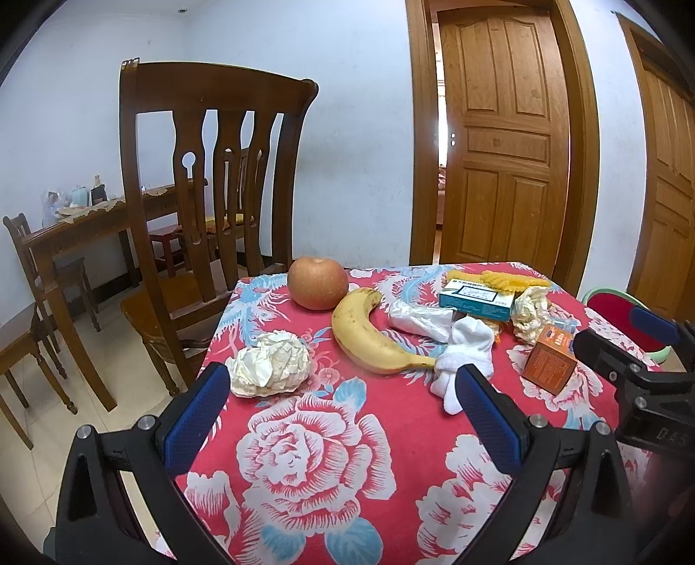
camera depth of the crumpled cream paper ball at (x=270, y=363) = 18.6 cm
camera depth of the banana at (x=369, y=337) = 23.4 cm
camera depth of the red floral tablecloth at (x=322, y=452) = 16.0 cm
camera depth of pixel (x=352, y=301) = 28.8 cm
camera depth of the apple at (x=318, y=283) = 30.7 cm
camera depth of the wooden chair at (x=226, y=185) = 43.1 cm
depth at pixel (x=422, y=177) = 119.4 cm
